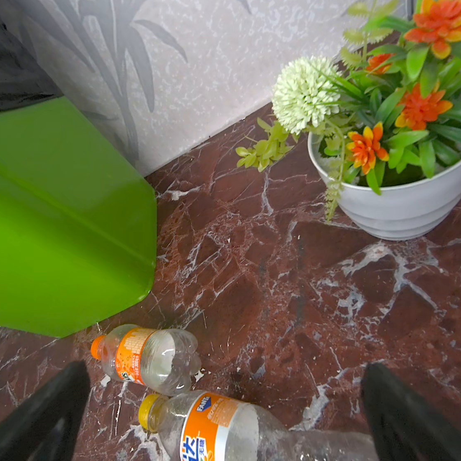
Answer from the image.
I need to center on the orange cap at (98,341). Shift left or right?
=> Left
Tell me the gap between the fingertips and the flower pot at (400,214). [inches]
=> 8.0 inches
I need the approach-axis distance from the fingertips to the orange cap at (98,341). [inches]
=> 7.9 inches
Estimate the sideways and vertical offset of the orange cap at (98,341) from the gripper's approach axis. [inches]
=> Left: 6.3 inches, down: 8.7 inches
